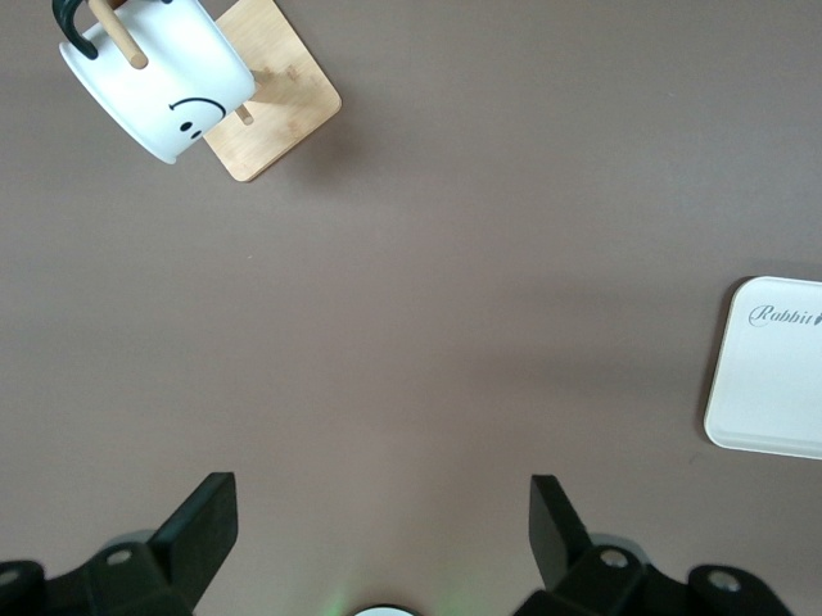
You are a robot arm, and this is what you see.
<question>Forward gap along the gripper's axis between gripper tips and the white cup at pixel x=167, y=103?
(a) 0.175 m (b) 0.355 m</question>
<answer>a</answer>
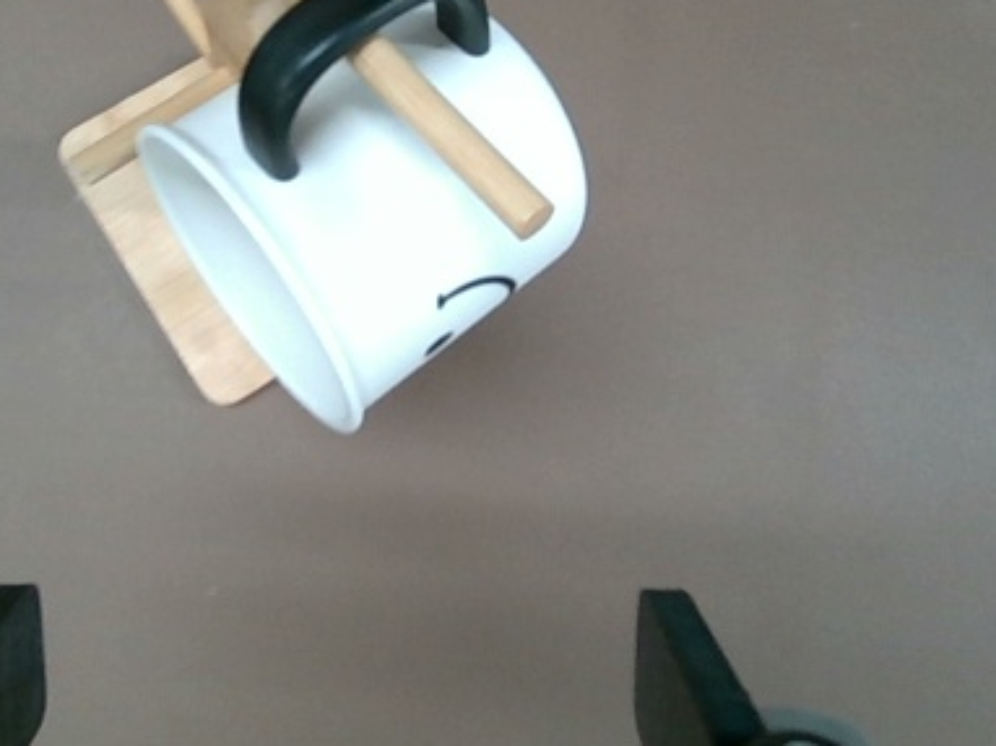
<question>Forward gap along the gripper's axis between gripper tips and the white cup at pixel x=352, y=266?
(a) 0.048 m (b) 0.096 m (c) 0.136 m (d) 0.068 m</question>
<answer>d</answer>
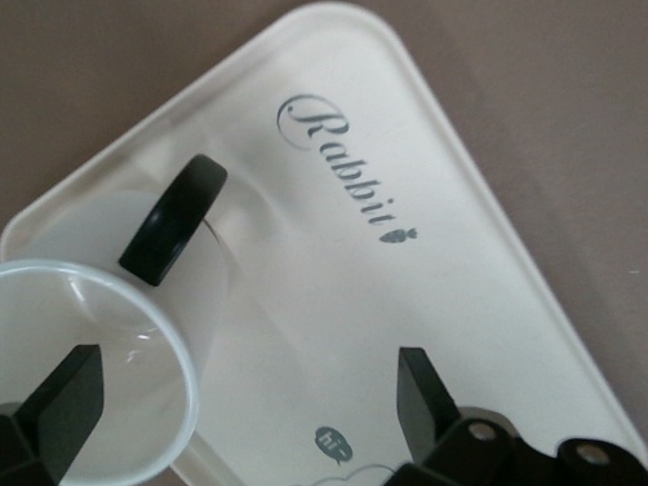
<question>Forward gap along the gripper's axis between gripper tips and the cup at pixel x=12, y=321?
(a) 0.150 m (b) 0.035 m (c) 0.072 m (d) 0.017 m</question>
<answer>b</answer>
